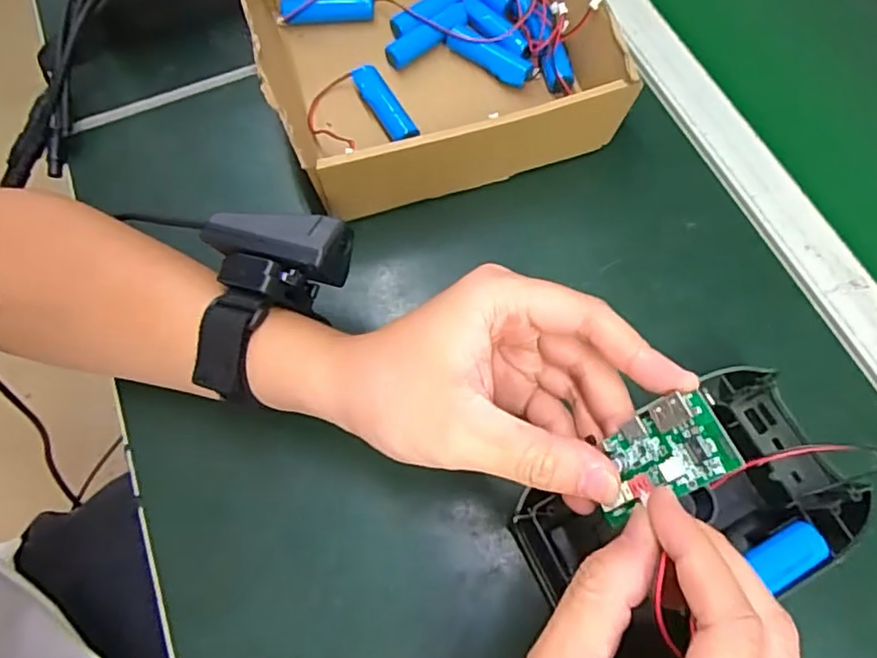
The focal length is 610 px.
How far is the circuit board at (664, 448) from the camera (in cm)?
22.1
